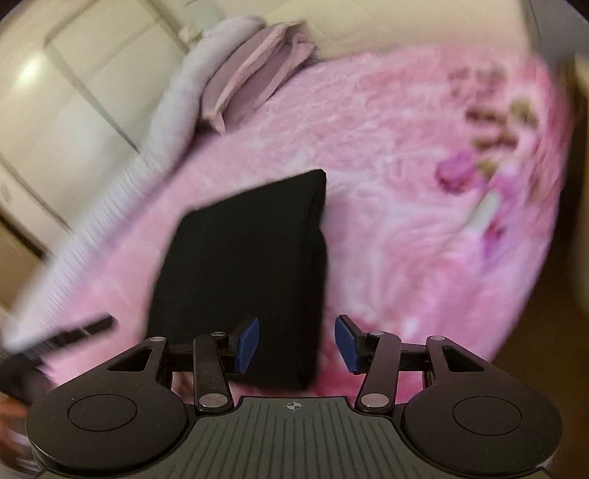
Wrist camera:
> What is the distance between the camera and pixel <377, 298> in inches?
8.3 inches
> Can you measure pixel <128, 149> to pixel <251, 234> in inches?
83.0 inches
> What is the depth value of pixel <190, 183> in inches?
25.5 inches
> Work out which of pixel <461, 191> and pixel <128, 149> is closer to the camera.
pixel <461, 191>
